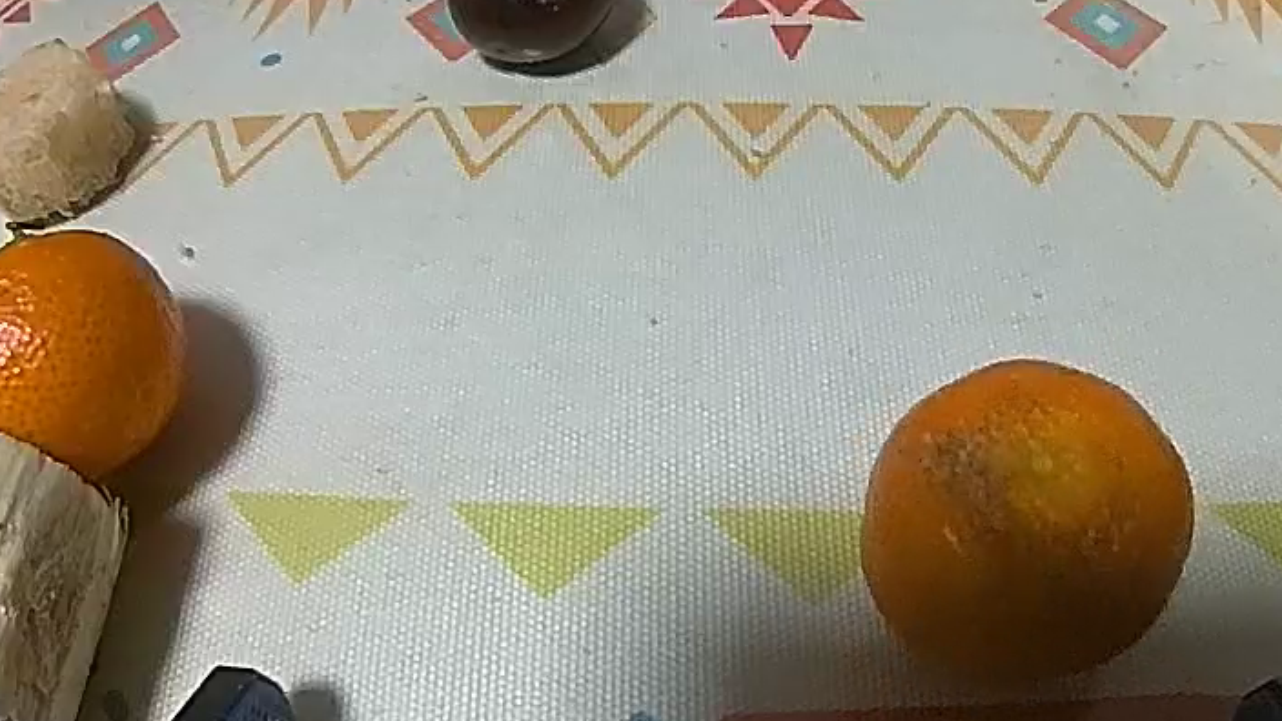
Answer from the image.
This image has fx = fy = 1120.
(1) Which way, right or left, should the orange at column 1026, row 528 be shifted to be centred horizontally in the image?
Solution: left
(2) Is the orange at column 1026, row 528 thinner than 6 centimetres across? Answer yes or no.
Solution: Yes.
